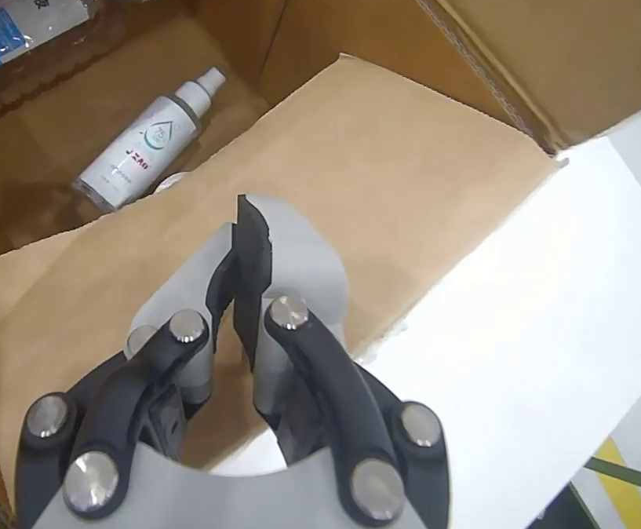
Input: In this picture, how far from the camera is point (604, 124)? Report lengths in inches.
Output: Approximately 6.1 in.
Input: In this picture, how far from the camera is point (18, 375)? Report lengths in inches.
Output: Approximately 4.8 in.
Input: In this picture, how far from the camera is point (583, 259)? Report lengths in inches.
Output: Approximately 14.9 in.
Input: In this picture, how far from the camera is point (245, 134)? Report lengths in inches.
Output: Approximately 7.1 in.
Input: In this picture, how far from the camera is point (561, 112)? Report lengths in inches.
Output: Approximately 6.3 in.
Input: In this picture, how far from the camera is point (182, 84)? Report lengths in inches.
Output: Approximately 10.7 in.
